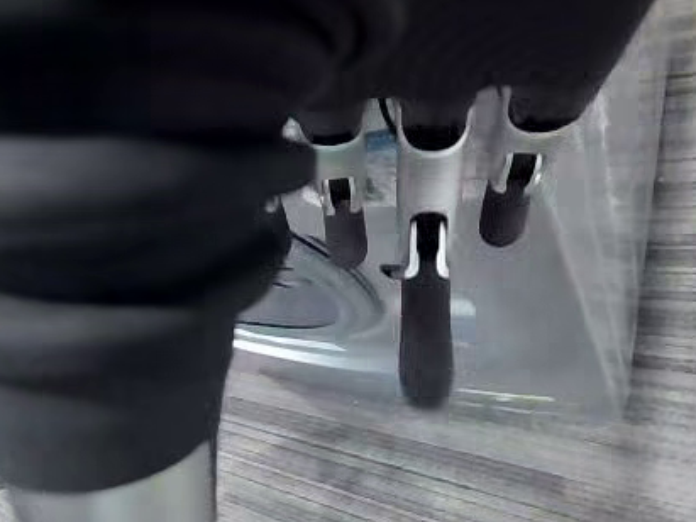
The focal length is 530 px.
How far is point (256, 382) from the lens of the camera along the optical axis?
79.5 cm

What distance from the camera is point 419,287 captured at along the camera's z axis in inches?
5.54

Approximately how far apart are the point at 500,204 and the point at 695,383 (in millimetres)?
481

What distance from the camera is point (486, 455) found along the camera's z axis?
57.9 centimetres

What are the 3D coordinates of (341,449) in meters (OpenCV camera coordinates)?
(-0.009, 0.247, 0.674)

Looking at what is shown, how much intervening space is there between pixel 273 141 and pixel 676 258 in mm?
617

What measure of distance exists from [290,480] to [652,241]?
52.6cm

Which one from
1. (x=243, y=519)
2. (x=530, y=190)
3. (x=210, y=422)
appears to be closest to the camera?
(x=210, y=422)

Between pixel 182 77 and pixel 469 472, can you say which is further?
pixel 469 472

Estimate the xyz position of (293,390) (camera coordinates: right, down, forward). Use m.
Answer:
(-0.079, 0.187, 0.753)

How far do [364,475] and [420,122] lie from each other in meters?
0.59

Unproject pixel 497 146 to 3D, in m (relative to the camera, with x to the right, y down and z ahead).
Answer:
(0.037, -0.028, 0.140)

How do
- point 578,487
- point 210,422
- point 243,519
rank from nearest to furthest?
point 210,422 → point 578,487 → point 243,519

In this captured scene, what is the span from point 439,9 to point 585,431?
56.6 centimetres

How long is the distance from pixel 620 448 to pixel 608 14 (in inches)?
21.67

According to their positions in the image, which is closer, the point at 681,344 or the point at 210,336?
the point at 210,336

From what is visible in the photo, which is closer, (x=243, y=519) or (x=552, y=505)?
(x=552, y=505)

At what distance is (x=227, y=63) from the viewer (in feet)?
0.18

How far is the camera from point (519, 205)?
160 mm

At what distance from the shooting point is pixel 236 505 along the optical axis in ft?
2.38

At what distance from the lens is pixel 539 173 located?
5.87 inches

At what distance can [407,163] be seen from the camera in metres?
0.14

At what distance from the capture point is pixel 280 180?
6.5cm
